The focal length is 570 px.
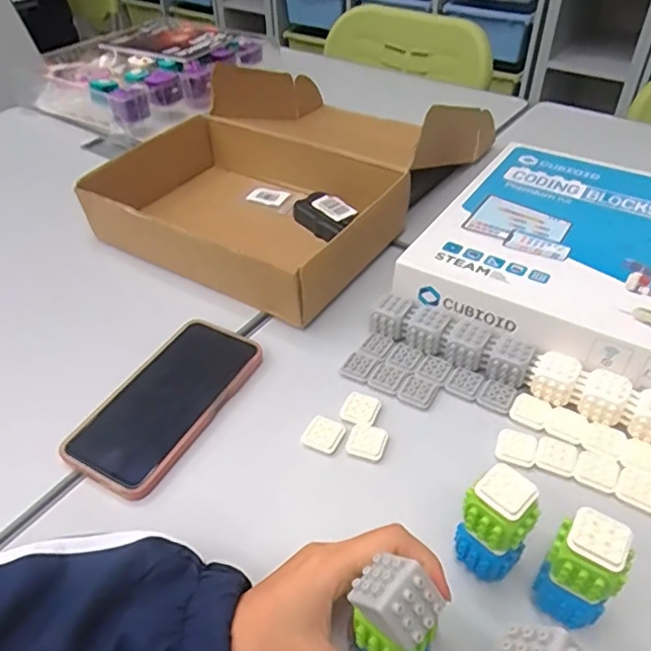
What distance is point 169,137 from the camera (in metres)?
0.689

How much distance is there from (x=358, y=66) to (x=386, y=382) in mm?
903

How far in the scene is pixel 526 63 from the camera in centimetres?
170.7

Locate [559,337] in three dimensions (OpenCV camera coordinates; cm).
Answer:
(18.9, 0.9, 45.8)

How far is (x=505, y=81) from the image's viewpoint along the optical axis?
1755 mm

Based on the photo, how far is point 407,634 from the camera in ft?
0.837

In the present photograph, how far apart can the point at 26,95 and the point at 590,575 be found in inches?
42.88

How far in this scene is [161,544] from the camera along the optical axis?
337 millimetres

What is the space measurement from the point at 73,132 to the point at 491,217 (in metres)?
0.666

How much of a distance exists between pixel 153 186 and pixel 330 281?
1.024ft

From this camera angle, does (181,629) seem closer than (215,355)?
Yes

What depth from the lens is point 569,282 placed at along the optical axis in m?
0.487

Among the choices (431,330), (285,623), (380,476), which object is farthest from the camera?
(431,330)

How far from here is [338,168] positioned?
62.7 centimetres

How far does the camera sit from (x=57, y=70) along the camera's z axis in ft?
2.950

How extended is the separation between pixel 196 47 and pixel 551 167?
23.78 inches

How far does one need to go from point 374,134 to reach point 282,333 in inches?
13.69

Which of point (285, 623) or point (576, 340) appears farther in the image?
point (576, 340)

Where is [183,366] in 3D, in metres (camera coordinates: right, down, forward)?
(-0.124, 0.036, 0.495)

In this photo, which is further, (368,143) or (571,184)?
(368,143)

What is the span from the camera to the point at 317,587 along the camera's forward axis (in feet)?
0.972

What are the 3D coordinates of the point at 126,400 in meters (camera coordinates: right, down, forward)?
(-0.167, 0.063, 0.478)

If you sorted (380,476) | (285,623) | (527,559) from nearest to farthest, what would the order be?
1. (285,623)
2. (527,559)
3. (380,476)
